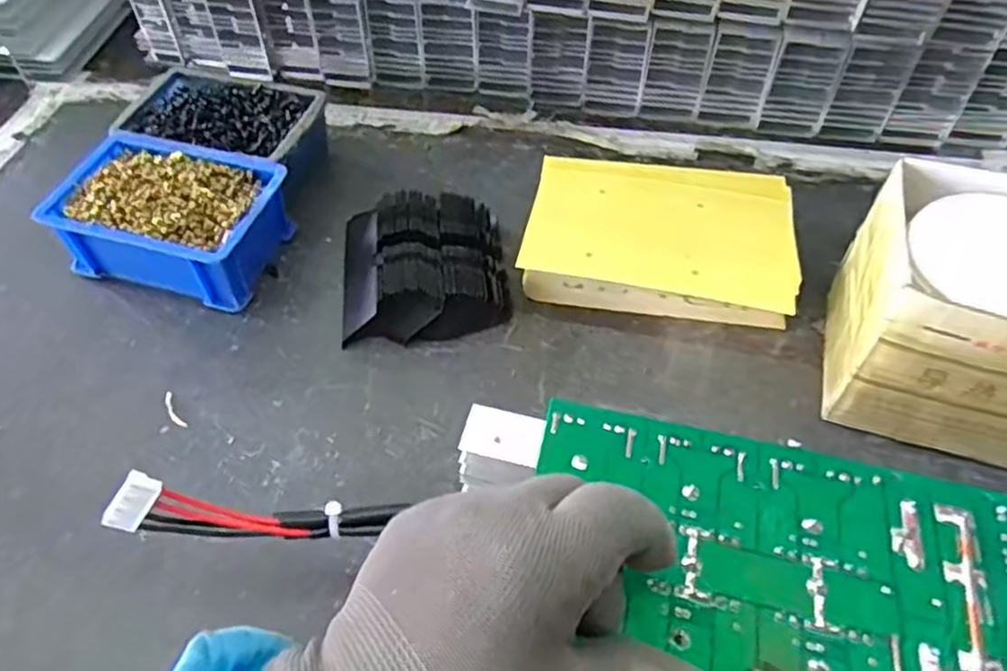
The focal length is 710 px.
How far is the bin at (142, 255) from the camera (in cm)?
51.6
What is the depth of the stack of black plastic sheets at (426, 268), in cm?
49.1
